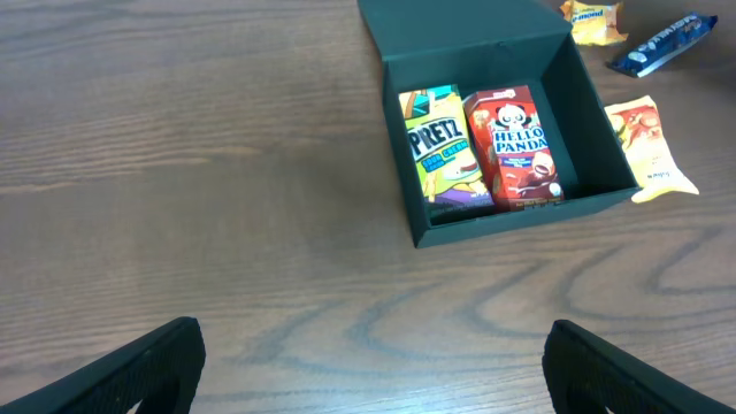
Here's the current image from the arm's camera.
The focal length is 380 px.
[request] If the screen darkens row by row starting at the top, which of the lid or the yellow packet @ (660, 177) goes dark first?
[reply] the lid
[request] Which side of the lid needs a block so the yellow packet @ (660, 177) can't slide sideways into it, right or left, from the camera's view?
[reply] right
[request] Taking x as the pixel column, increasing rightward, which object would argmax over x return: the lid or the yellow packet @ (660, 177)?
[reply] the yellow packet
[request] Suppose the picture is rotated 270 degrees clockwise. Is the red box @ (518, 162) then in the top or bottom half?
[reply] top
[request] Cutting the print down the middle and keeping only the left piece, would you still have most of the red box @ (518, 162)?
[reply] no
